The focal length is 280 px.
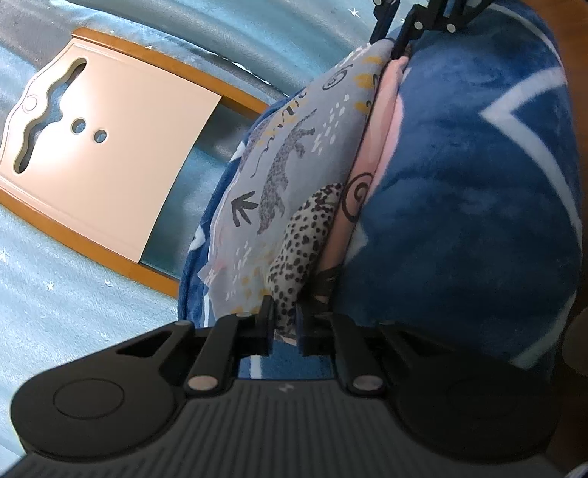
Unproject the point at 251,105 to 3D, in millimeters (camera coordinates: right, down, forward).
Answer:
(-77, -246, 476)

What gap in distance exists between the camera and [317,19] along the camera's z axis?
42.7 centimetres

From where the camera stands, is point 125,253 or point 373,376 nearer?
point 373,376

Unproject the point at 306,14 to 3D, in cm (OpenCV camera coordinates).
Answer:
(2.7, -43.3, 42.0)

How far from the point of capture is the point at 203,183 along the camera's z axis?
496 mm

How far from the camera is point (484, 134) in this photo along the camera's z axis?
116mm

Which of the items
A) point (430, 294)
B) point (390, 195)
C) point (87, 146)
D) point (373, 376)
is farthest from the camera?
point (87, 146)

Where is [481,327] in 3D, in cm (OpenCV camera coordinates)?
(7.5, 3.5, 9.1)

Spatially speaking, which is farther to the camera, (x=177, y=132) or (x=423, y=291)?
(x=177, y=132)

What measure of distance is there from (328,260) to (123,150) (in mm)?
421

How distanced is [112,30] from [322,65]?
0.462m

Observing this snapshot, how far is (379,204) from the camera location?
0.522 ft

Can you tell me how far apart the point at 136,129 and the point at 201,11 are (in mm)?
284

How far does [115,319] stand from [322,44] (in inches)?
25.23

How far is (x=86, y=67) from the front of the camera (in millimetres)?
348

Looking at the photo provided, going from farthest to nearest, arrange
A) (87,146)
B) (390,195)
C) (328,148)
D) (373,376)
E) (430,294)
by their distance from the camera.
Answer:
(87,146)
(328,148)
(390,195)
(430,294)
(373,376)

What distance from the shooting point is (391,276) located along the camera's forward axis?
140 mm

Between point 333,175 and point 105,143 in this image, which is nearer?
point 333,175

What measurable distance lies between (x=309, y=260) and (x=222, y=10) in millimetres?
579

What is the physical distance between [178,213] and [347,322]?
44.7cm

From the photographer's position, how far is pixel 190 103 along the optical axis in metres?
0.439

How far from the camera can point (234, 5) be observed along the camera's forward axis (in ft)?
1.382

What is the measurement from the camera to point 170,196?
471 millimetres
